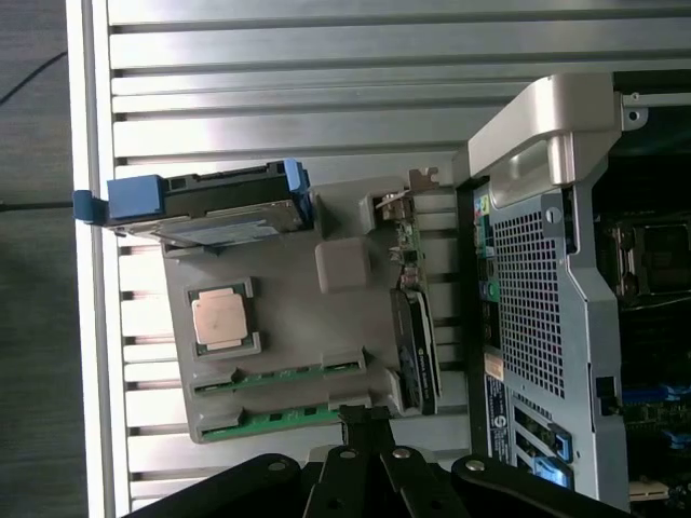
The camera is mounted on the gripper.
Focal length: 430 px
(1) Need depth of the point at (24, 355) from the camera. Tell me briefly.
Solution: Roughly 119.6 cm.
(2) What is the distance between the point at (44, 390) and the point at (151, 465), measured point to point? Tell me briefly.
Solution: About 108.2 cm.
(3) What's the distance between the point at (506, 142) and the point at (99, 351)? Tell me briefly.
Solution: roughly 36.9 cm
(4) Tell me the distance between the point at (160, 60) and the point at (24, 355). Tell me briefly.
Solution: About 119.0 cm apart.
